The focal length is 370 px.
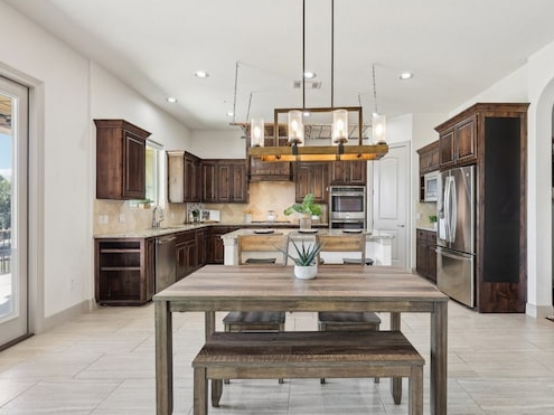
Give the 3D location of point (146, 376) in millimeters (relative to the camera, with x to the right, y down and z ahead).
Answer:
(-947, 1235, 2770)

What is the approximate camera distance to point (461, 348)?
10.3 feet

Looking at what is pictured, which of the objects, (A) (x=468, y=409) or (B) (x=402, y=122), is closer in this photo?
(A) (x=468, y=409)

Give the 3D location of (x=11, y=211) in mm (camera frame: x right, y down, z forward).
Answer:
(-2415, 41, 3571)

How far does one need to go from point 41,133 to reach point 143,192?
169cm

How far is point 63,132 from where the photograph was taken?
413 centimetres

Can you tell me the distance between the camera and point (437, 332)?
6.22ft

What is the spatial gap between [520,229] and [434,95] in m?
2.50

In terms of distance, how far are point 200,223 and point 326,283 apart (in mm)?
5864

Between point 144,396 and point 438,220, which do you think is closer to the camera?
point 144,396

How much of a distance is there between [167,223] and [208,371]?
5.40 metres

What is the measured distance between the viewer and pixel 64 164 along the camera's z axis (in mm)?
4140

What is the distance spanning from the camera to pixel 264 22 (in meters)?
3.49

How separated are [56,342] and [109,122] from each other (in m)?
2.57

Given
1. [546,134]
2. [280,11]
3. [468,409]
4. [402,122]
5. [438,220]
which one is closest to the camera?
[468,409]

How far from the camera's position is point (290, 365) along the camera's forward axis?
1.81 meters

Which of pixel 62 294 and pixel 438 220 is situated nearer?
pixel 62 294

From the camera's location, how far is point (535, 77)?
12.9 feet

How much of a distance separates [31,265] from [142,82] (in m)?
2.81

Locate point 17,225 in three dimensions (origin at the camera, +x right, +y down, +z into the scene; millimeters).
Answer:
(-2387, 166, 3602)

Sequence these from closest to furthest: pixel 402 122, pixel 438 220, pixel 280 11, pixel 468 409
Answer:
pixel 468 409 → pixel 280 11 → pixel 438 220 → pixel 402 122

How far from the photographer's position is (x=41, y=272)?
380 centimetres

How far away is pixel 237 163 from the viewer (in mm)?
8065
